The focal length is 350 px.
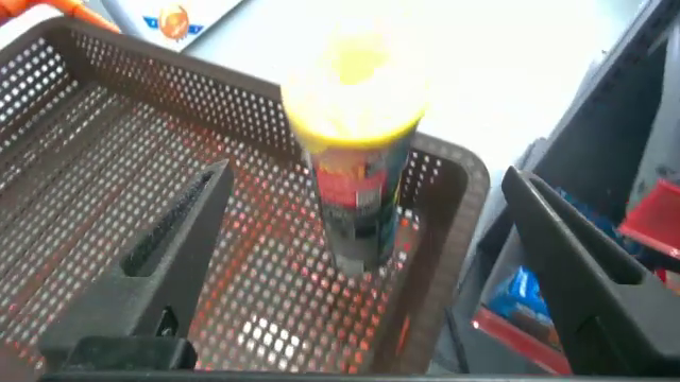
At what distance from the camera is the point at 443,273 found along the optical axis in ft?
0.788

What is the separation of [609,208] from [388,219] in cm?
49.7

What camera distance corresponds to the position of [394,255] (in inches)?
12.79

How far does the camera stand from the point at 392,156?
0.157 meters

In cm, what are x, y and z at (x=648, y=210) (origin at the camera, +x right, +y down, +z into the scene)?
(19.5, 1.0, 21.7)

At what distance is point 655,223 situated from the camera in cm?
21.7

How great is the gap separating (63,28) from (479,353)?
103.2 cm

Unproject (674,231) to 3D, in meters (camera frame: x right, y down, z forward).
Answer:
(0.208, 0.023, 0.213)

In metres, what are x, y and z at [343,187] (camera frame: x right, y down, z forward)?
(0.002, -0.004, 0.173)

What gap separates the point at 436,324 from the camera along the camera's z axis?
225 millimetres

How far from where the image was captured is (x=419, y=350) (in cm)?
21.8

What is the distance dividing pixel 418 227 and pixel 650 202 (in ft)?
0.569

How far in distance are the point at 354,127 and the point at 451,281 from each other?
0.484 feet

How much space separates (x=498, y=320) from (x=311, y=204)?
0.397m

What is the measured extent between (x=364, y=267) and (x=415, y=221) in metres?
0.096

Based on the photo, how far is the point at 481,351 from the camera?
0.889m

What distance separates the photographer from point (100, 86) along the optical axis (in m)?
0.448

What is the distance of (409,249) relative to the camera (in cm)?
32.8
